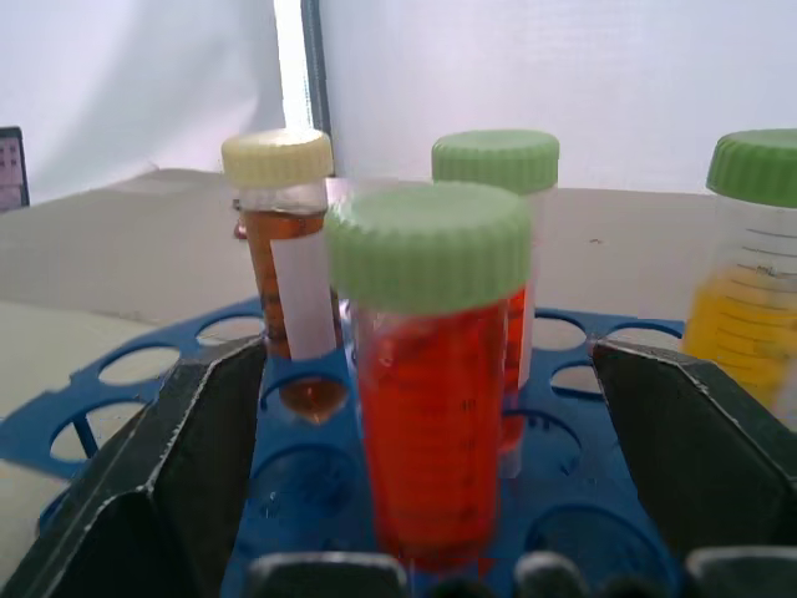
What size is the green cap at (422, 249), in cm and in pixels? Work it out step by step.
Physical size ≈ 3.4 cm
Endpoints: (329, 255), (529, 243)
Size in pixels = sqrt((529 - 329)^2 + (255 - 243)^2) = 200 px
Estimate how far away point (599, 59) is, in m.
0.70
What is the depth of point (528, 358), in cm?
16.2
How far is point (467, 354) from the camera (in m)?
0.09
